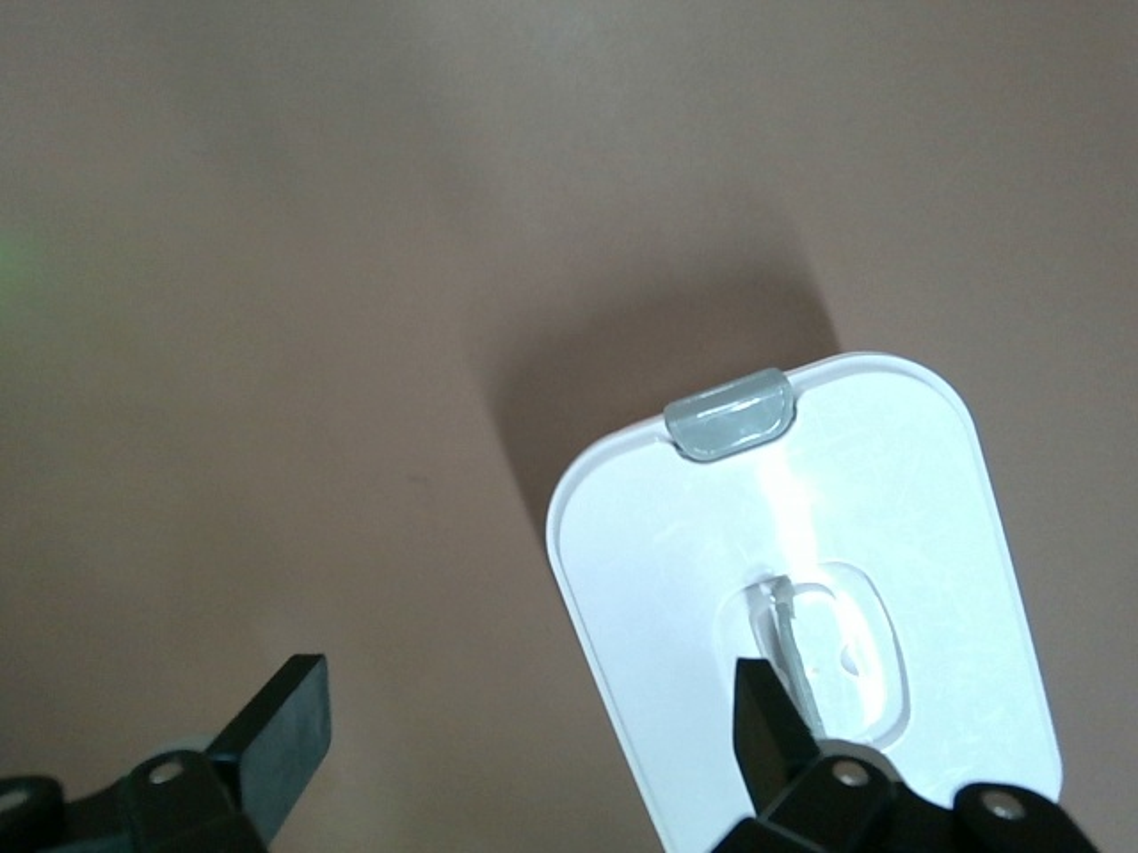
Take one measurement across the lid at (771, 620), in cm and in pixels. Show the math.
Real size ≈ 23.9 cm
Endpoints: (591, 667), (1009, 559)
Apparent size = √((1009 − 591)² + (667 − 559)²) = 432 px
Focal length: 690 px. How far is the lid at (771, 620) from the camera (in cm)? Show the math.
Depth = focal length × real size / apparent size = 690 × 23.9 / 432 = 38.2 cm
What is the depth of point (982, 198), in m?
0.474
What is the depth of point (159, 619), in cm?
56.9
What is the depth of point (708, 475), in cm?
36.6
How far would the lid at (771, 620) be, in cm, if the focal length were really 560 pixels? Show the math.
Depth = focal length × real size / apparent size = 560 × 23.9 / 432 = 31.0 cm
